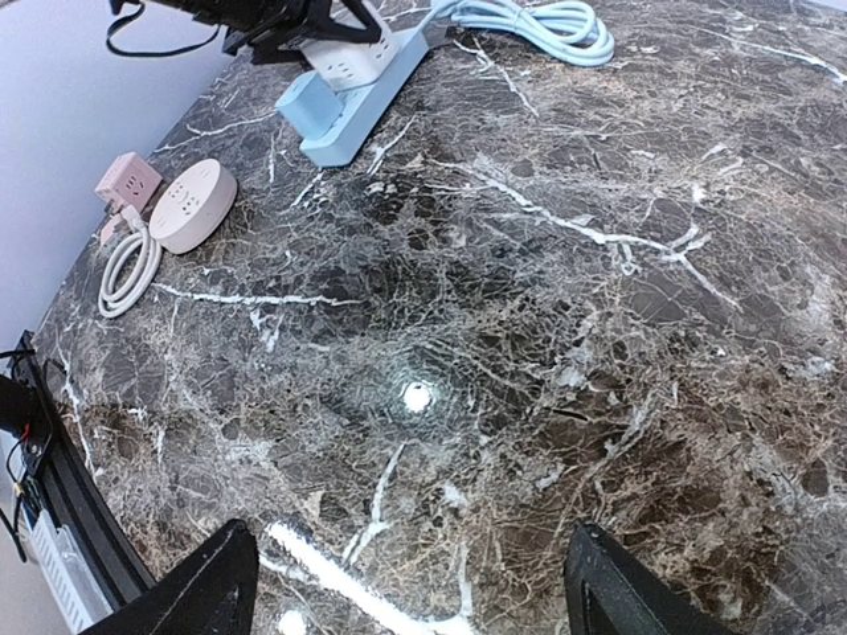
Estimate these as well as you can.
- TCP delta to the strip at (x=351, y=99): 5.2 centimetres to the left, 10.2 centimetres up, 33.6 centimetres forward.
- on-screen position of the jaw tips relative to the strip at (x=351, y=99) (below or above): Below.
